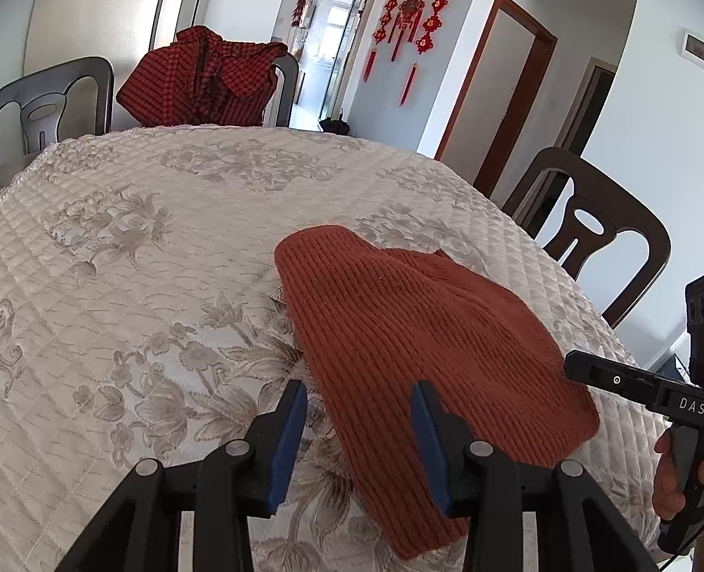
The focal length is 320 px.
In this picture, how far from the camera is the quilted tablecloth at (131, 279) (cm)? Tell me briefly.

From where the picture was taken, the quilted tablecloth at (131, 279) is about 18.1 centimeters away.

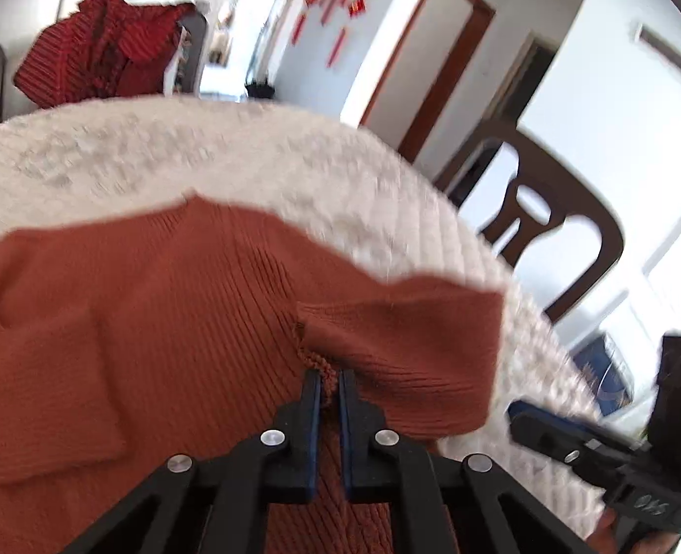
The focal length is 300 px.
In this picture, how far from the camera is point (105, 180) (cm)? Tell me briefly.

From where the picture was taken, point (105, 180) is about 18.5 centimeters away.

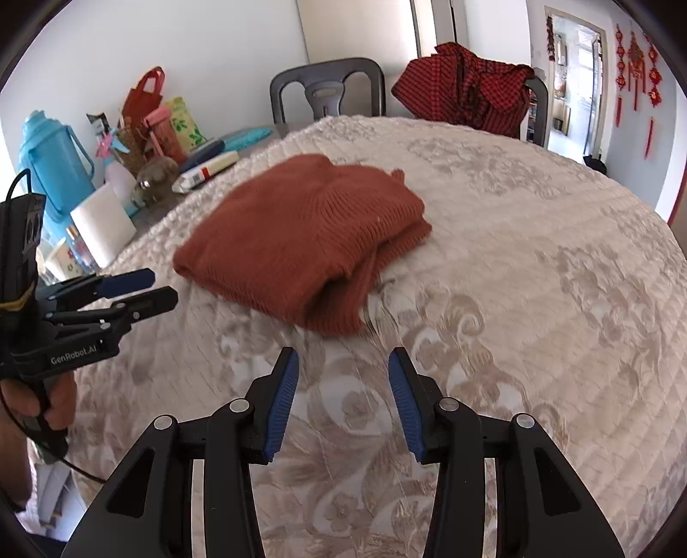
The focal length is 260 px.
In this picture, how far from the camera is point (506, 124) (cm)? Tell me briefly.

From where the picture was taken, point (506, 124) is about 48.5 centimeters away.

